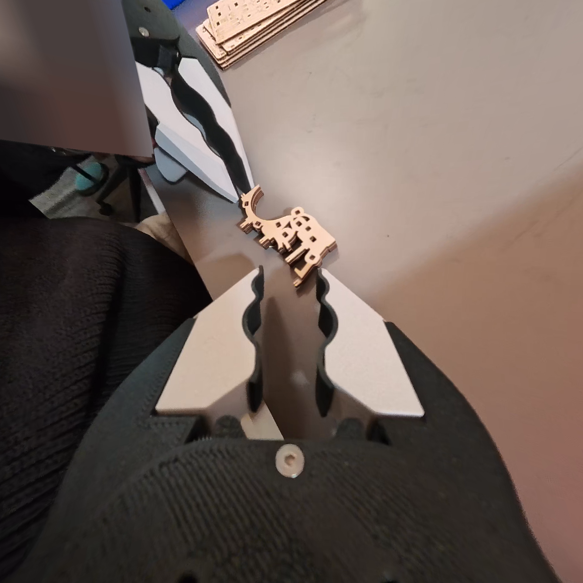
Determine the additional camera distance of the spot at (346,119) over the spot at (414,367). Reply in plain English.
12.4 centimeters more distance.
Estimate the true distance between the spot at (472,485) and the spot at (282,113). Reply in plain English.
Best guess: 26.9 centimeters.
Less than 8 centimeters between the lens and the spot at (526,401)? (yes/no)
No
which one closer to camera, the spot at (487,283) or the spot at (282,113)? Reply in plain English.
I'd say the spot at (487,283).
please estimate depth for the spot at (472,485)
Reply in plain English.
5.0 centimeters or so.
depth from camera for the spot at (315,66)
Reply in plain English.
Its depth is about 23.2 centimeters.
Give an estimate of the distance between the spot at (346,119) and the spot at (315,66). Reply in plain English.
Around 8.4 centimeters.
